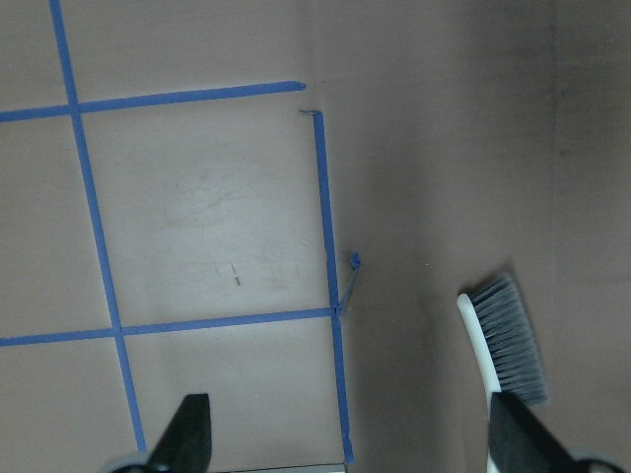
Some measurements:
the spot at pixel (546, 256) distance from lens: 49.1 cm
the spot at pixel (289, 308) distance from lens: 50.3 cm
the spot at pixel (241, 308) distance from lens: 50.3 cm
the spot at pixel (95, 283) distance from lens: 49.6 cm
